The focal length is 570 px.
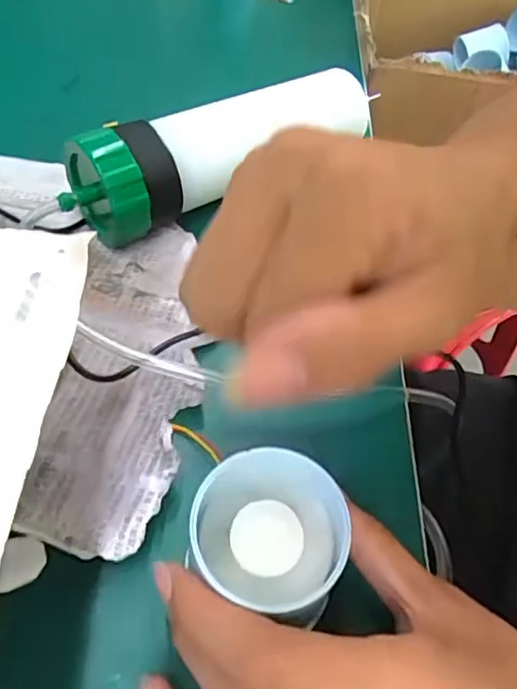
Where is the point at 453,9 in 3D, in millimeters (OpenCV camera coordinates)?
(261, -449, 720)

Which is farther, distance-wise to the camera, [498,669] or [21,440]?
[498,669]

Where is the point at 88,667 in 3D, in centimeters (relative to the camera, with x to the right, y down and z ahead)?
(-5.8, 10.9, 20.8)

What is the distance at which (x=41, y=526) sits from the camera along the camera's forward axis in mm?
218

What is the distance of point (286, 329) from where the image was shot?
0.405ft

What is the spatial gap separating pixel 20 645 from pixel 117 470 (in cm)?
6.5

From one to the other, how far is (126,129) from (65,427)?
166 millimetres

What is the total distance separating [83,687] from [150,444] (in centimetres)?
8.5

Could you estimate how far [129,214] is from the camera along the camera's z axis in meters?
0.29

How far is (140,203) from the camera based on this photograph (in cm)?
28.9

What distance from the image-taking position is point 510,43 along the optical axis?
2.237 ft

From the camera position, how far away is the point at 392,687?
15.5 centimetres

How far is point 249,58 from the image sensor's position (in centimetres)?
68.5

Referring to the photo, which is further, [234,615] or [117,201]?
[117,201]

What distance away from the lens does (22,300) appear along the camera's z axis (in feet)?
0.59

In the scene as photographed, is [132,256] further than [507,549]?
No

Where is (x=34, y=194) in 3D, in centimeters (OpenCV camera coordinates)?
(-13.5, -9.1, 33.9)

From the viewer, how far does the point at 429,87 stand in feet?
1.47

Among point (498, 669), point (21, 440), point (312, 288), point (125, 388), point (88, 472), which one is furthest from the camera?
point (125, 388)

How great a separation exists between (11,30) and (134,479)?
636 millimetres

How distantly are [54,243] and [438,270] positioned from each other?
13.3 centimetres

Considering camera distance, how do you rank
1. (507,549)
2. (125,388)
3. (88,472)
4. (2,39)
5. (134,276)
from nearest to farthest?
(88,472), (125,388), (134,276), (507,549), (2,39)
